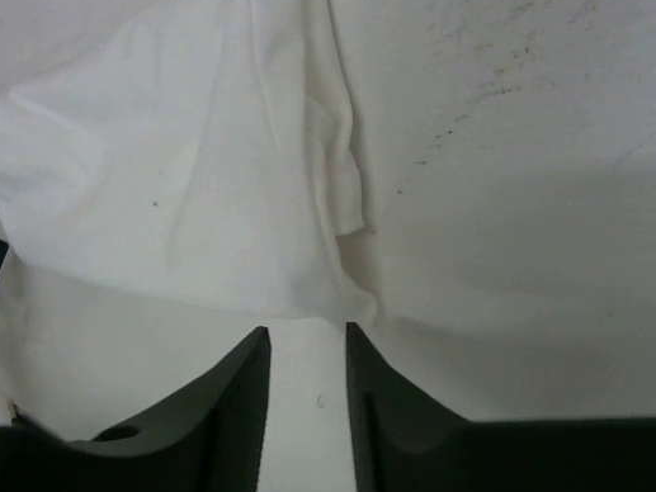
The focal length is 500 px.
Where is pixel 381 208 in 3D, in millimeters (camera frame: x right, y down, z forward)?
(17, -12, 161)

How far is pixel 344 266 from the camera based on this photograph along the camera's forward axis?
17.7cm

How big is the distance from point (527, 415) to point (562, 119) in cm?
8.2

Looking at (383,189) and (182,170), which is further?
(182,170)

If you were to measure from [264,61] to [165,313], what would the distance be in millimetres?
154

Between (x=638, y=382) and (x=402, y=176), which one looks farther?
(x=402, y=176)

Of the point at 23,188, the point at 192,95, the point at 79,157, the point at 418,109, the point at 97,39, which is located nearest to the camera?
the point at 418,109

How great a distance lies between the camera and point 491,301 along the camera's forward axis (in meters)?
0.143

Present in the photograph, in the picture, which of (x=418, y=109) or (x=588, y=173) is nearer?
(x=588, y=173)

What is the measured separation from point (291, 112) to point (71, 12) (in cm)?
17.7

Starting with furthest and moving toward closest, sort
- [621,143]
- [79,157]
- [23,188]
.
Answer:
[23,188]
[79,157]
[621,143]

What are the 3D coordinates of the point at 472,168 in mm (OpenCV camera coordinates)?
(40, -21, 138)

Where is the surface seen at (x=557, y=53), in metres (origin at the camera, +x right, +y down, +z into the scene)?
(0.054, -0.045, 0.119)

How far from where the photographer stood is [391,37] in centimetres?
14.7

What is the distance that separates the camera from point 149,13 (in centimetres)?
22.2

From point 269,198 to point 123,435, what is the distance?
0.119 meters

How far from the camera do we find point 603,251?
121 millimetres

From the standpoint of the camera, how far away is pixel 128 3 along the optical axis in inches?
9.10

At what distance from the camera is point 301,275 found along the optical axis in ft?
0.582

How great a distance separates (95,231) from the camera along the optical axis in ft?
0.980

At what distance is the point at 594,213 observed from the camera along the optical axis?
12.0 centimetres

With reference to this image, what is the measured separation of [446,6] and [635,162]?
62 mm

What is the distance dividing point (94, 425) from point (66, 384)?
0.049m
